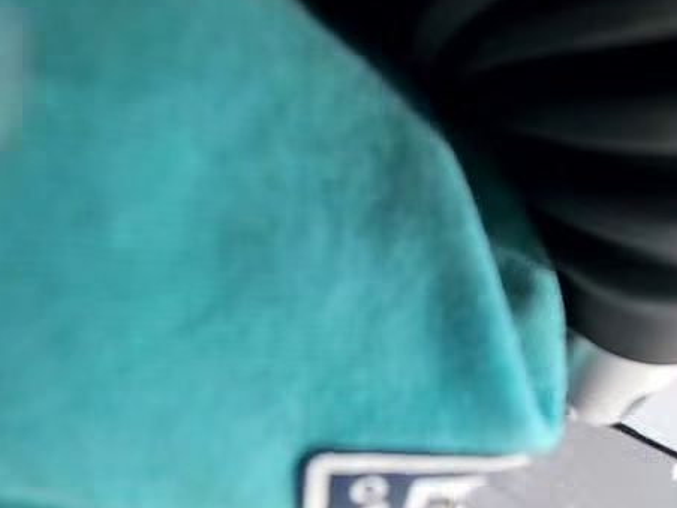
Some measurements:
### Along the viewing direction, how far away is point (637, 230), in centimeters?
It's roughly 5.9 cm from the lens.

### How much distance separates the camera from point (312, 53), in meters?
Depth: 0.054 m.

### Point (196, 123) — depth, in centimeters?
Estimated at 5.2 cm.

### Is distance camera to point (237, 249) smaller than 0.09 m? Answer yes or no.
Yes

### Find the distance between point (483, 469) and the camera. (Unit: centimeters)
It's about 6.1 cm away.

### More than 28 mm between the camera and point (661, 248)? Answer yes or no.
Yes

